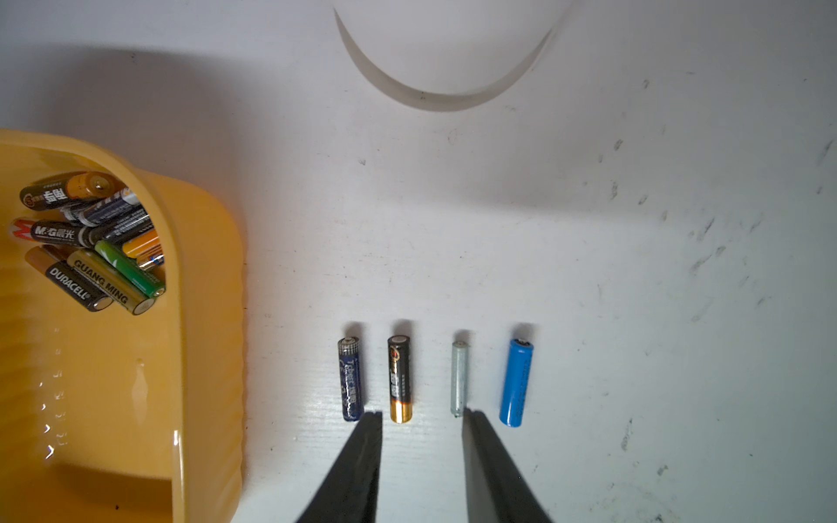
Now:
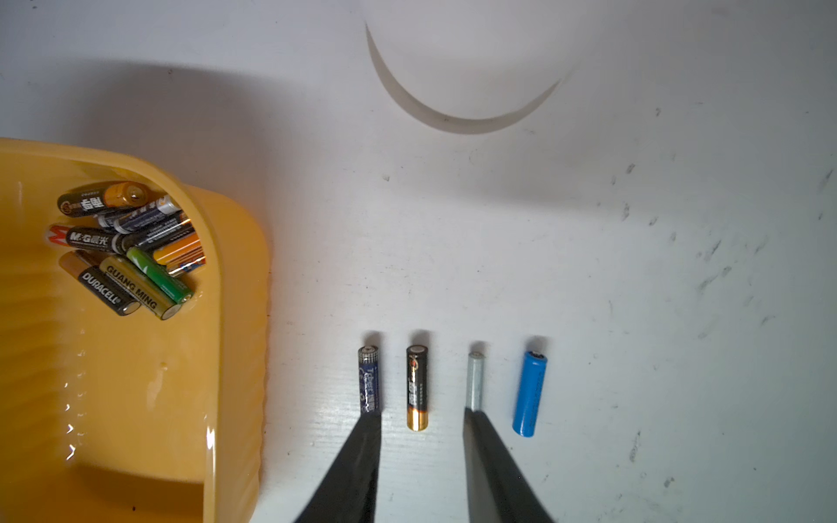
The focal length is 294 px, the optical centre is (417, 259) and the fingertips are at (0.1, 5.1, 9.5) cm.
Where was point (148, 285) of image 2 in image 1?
[118, 279]
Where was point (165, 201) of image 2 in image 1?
[130, 190]
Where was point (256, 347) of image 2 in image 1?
[232, 341]
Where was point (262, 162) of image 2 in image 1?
[232, 150]
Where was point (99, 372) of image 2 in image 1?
[74, 370]
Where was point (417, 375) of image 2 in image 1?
[399, 366]
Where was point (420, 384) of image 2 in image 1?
[402, 375]
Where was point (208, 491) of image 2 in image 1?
[176, 490]
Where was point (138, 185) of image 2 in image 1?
[103, 175]
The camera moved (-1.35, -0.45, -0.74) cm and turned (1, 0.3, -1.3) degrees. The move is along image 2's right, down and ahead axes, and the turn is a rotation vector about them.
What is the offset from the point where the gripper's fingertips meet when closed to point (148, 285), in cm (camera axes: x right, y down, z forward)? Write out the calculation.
In image 1: (118, 279)
Lens distortion: small
Without the rotation = (118, 279) rotated by (-1, -0.3, 1.3) degrees = (114, 277)
Disparity in x = 114 - 148 = -34 px
Pixels from centre = 114 - 417 = -303 px
Depth = (focal length × move right - pixels from centre × move ahead) / disparity = (294 × (-1.35) - (-303) × (-0.74)) / (-34) = (-396.9 - 224.22) / (-34) = -621.12 / (-34) = 18.3 cm
Right of the camera = (x - centre x) × depth / focal length = (148 - 417) × 18.3 / 294 = -16.7 cm
Down from the camera = (y - centre y) × depth / focal length = (285 - 259) × 18.3 / 294 = 1.6 cm
Offset = (right, down, depth) - fingertips = (-16.7, 1.6, 18.3) - (0.1, 5.1, 9.5) = (-16.8, -3.5, 8.8) cm
Would the fingertips close on that exact spot? no
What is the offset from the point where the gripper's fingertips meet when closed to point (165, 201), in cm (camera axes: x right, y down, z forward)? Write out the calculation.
In image 1: (130, 190)
Lens distortion: small
Without the rotation = (130, 190) rotated by (-1, -0.3, 1.3) degrees = (130, 189)
Disparity in x = 130 - 165 = -35 px
Pixels from centre = 130 - 417 = -287 px
Depth = (focal length × move right - pixels from centre × move ahead) / disparity = (294 × (-1.35) - (-287) × (-0.74)) / (-35) = (-396.9 - 212.38) / (-35) = -609.28 / (-35) = 17.4 cm
Right of the camera ≈ -15.0 cm
Down from the camera ≈ -3.2 cm
Offset = (right, down, depth) - fingertips = (-15.0, -3.2, 17.4) - (0.1, 5.1, 9.5) = (-15.1, -8.3, 7.9) cm
Would the fingertips close on that exact spot? no
